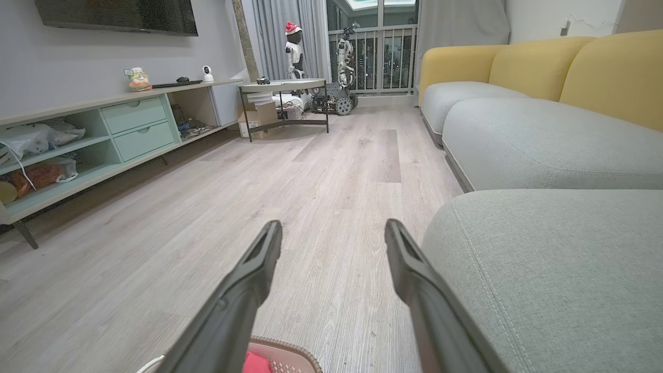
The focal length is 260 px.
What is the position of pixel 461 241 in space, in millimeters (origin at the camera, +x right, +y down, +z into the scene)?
(204, 85, 406)

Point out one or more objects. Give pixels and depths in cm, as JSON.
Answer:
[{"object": "seat", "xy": [549, 259], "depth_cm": 32.6}, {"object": "small table", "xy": [282, 88], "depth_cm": 219.8}]

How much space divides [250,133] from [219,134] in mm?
647

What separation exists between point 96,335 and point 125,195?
110.1 cm

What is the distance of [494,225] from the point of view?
408mm

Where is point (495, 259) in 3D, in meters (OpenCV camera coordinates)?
(0.222, 0.098, 0.348)

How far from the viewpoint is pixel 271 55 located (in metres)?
3.620

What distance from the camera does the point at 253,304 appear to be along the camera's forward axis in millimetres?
87

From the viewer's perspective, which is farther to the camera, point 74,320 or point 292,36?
point 292,36

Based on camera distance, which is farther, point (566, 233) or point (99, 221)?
point (99, 221)

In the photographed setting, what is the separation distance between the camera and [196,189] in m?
1.516

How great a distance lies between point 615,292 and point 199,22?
10.475 feet

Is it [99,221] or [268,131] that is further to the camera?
[268,131]

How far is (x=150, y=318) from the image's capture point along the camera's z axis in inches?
28.30

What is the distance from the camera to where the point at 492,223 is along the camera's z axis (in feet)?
1.368

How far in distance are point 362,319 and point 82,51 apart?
7.105 feet

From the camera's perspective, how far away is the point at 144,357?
2.003 ft

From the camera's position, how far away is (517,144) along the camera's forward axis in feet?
2.568
